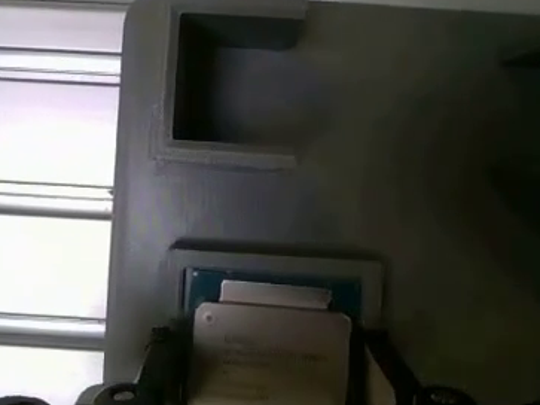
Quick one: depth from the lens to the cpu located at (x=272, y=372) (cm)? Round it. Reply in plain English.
Measured from the camera, the cpu located at (x=272, y=372) is 16 centimetres away.

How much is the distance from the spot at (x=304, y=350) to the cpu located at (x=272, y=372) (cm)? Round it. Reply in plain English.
A string stretched from the spot at (x=304, y=350) to the cpu located at (x=272, y=372) would measure 1 centimetre.

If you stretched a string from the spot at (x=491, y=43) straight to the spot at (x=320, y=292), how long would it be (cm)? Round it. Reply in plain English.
The straight-line distance between the spot at (x=491, y=43) and the spot at (x=320, y=292) is 9 centimetres.

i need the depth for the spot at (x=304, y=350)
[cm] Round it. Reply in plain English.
The scene depth at the spot at (x=304, y=350) is 16 centimetres.

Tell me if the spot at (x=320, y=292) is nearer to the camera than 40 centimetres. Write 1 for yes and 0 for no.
1

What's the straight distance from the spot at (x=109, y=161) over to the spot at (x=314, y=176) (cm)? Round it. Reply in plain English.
Going straight from the spot at (x=109, y=161) to the spot at (x=314, y=176) covers 6 centimetres.

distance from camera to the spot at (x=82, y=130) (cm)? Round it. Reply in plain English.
The spot at (x=82, y=130) lies at roughly 17 centimetres from the camera.

